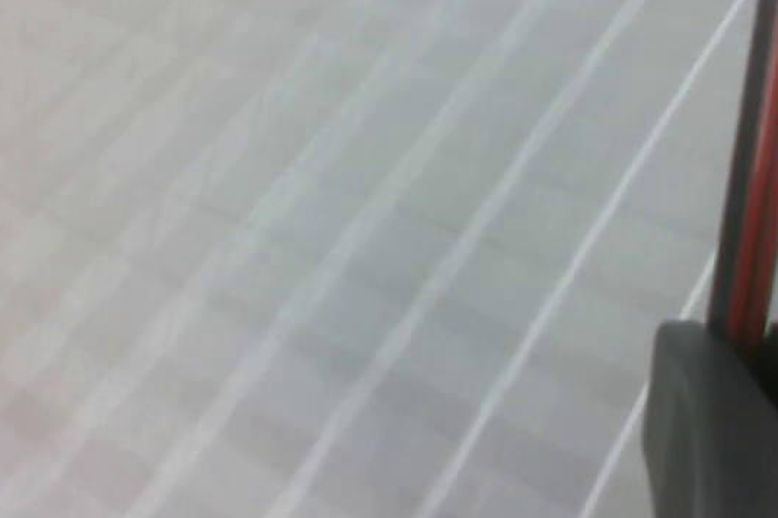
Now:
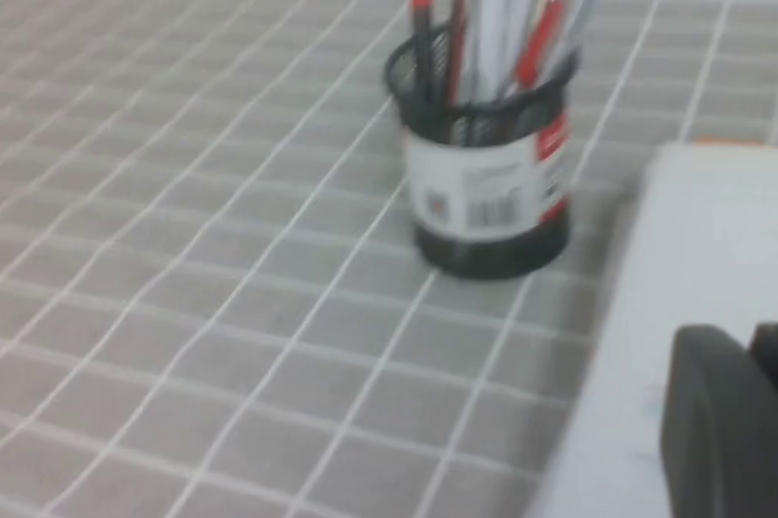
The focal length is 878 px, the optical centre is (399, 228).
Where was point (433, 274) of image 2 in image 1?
out of view
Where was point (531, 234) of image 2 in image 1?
out of view
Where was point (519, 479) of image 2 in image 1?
out of view
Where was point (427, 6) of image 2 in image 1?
out of view
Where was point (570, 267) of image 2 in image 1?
out of view
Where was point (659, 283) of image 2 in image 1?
out of view
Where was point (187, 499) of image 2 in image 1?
out of view
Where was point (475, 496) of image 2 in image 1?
out of view
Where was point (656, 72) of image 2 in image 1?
out of view
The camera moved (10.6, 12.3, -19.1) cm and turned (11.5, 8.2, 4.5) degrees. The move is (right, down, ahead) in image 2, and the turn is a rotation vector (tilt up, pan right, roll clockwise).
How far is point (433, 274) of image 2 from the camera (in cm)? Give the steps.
Same point in image 1: out of view, so can't triangulate
Depth by eye ~ 45.8 cm
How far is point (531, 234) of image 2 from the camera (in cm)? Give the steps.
Same point in image 1: out of view, so can't triangulate
Depth by eye ~ 44.0 cm
